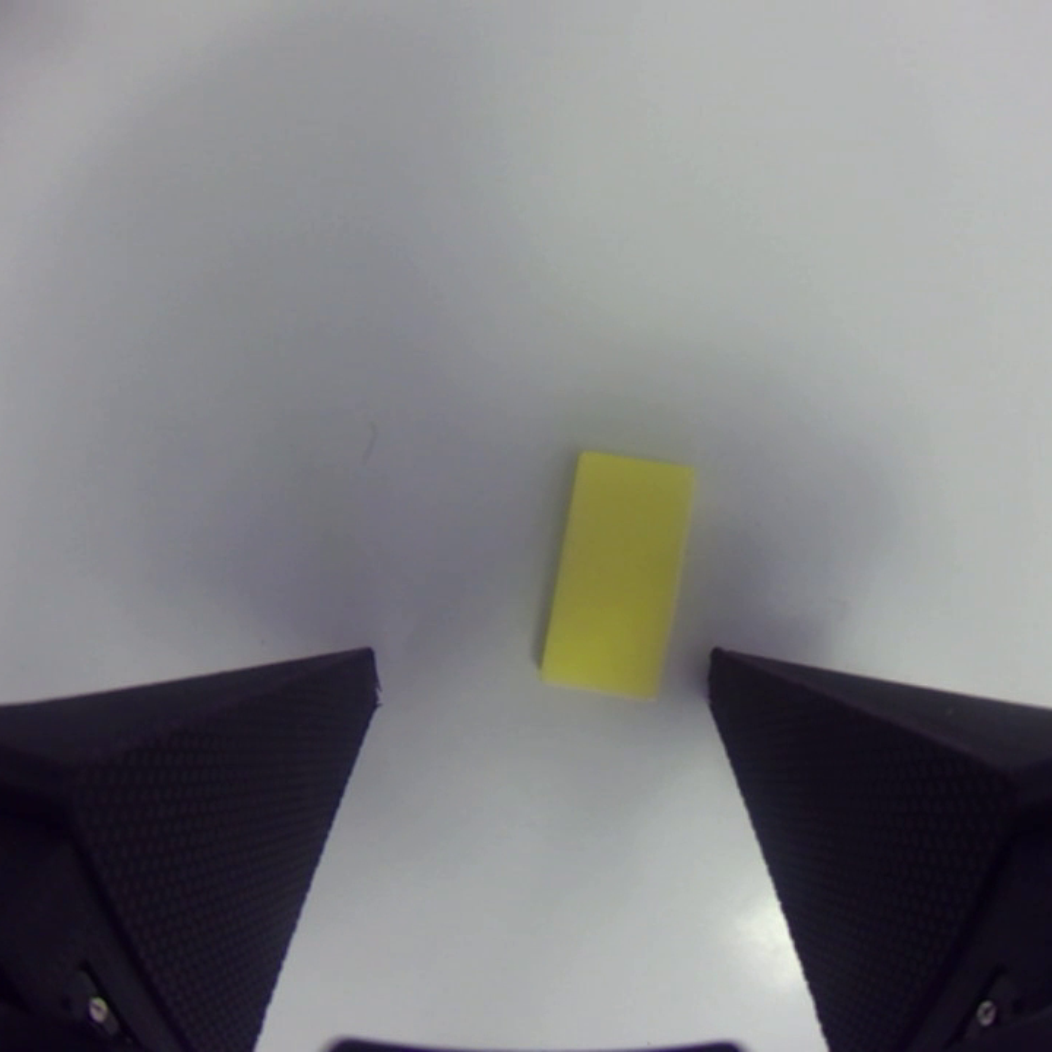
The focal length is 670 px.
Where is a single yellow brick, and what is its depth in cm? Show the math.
Location: (617, 569)
Edge pixels: (596, 692), (638, 459)
Span in the image = √((638 − 596)² + (692 − 459)²) = 237 px
Actual span ≈ 4.2 cm
Distance = focal length × actual span / span in the image = 670 × 4.2 / 237 = 11.9 cm
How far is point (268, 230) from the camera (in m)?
0.138
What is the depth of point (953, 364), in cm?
11.6
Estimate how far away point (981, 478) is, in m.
0.113
